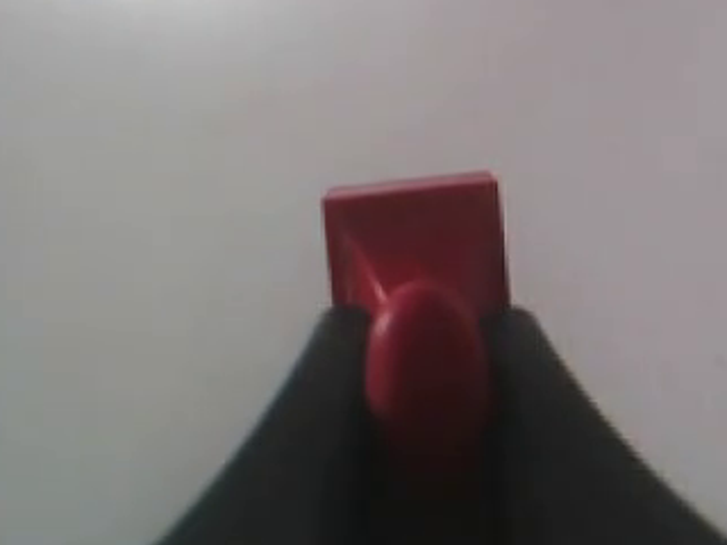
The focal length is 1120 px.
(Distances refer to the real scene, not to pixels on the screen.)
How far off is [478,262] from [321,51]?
0.736 ft

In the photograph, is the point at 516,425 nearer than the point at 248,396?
Yes

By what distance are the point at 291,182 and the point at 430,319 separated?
24.2cm

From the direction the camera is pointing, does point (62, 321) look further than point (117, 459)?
Yes

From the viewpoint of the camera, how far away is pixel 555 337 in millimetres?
269

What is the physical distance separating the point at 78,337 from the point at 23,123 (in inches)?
3.74

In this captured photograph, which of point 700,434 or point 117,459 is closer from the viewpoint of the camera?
point 700,434

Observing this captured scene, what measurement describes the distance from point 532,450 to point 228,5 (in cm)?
29.5

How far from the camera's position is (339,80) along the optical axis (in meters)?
0.322

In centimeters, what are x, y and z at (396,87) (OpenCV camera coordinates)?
(0.9, -5.1, 30.6)

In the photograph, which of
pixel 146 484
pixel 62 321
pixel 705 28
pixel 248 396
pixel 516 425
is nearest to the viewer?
pixel 516 425

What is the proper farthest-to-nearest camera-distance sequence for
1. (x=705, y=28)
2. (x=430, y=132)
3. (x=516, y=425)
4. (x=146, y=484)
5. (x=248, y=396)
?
(x=146, y=484) → (x=248, y=396) → (x=430, y=132) → (x=705, y=28) → (x=516, y=425)

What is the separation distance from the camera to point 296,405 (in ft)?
0.314

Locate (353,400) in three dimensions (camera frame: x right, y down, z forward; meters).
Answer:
(-0.001, 0.011, 0.098)

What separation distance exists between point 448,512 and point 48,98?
0.373m

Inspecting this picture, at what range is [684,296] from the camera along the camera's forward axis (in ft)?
0.803

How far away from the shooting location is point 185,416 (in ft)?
1.233

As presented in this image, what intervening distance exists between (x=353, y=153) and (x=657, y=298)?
10.5 centimetres

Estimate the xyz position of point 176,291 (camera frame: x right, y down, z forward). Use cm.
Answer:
(-6.2, 0.6, 37.9)

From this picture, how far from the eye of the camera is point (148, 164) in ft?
1.284

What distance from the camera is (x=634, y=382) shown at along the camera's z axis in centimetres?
25.5

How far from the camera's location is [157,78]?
38.7 centimetres

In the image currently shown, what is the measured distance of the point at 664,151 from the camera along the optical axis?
0.248m
